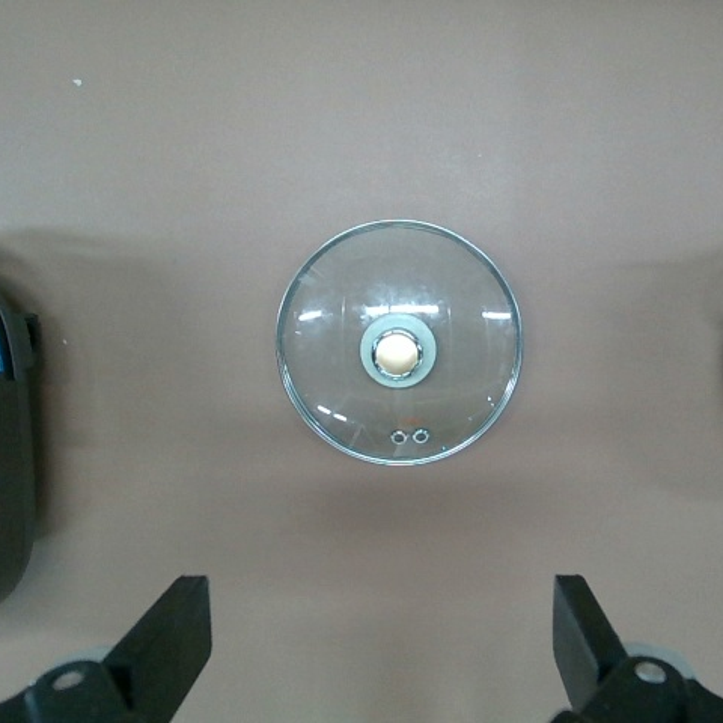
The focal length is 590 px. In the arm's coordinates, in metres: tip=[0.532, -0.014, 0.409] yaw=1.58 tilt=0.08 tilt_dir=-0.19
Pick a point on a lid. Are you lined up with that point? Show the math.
Lid: pixel (401, 338)
Where the gripper would land: (415, 369)
Offset right in the image ≈ -0.012 m
Offset up in the image ≈ 0.029 m
Image right, in the arm's axes = (cos(yaw), sin(yaw)) = (cos(1.58), sin(1.58)) = (-0.009, 1.000)
Image up, in the arm's axes = (-sin(yaw), cos(yaw)) = (-1.000, -0.009)
Move = offset right × image right + offset up × image up = -0.012 × (-0.009, 1.000) + 0.029 × (-1.000, -0.009) = (-0.029, -0.012) m
Target = tip + move = (0.532, -0.014) + (-0.029, -0.012) = (0.503, -0.026) m
Distance to move = √((-0.029)² + (-0.012)²) = 0.031 m
Lined up (within 0.02 m)? 0.031 ≥ 0.02, so no
